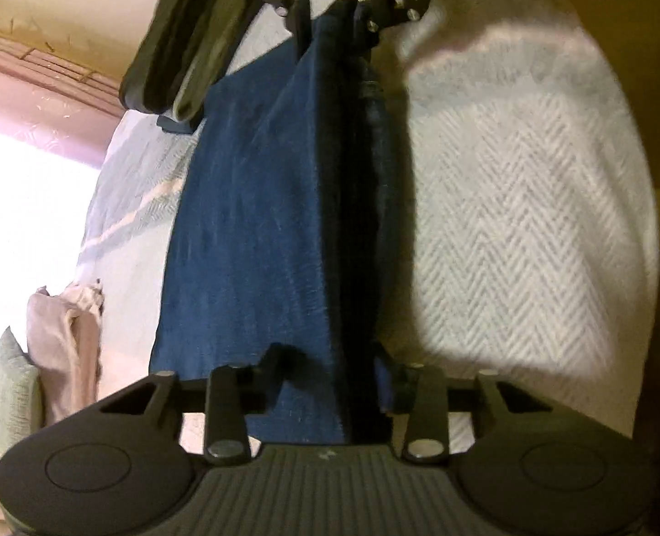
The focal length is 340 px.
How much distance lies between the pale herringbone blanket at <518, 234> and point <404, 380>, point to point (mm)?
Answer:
About 80 mm
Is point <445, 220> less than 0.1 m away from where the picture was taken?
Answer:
No
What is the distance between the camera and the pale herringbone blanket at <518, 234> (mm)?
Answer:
About 126 mm
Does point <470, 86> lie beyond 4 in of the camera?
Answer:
Yes
